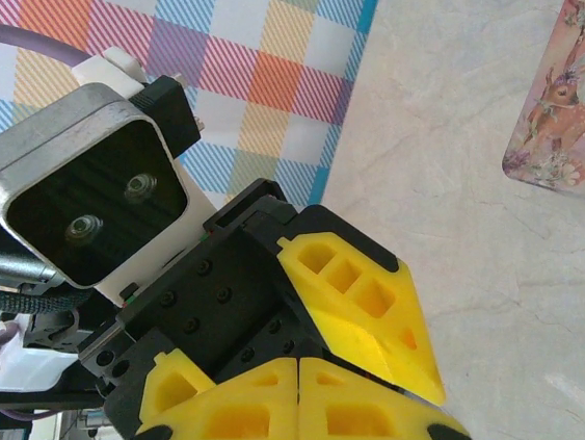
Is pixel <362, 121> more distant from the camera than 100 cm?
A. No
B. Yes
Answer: A.
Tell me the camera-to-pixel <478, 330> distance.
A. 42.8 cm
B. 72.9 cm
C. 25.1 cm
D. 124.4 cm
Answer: A.
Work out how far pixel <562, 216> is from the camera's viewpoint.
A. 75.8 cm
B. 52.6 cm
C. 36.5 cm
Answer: C.
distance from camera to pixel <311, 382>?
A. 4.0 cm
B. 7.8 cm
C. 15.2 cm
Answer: B.
